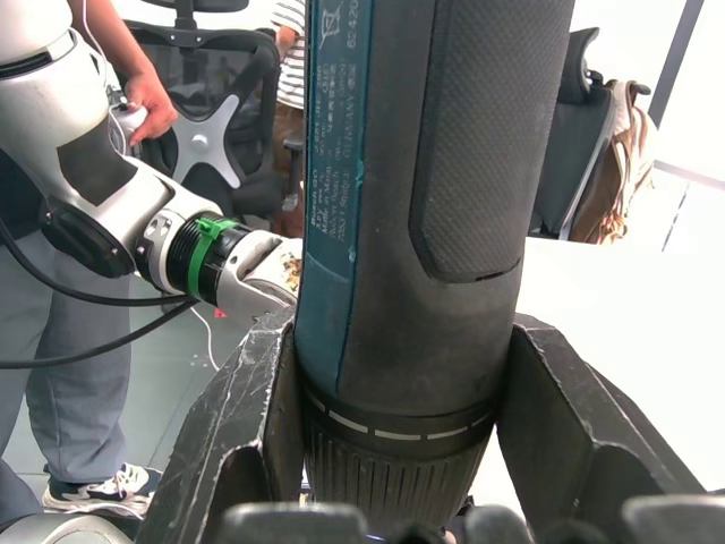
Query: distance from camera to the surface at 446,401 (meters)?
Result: 0.072 meters.
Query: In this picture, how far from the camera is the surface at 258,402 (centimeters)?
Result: 6.2 centimeters.
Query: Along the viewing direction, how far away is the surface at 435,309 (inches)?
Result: 2.5 inches.
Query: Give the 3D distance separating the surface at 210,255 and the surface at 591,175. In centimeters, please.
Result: 95.7 centimeters.
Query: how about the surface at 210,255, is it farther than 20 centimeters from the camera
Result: Yep.
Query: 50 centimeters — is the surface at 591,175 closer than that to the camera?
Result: Nope.
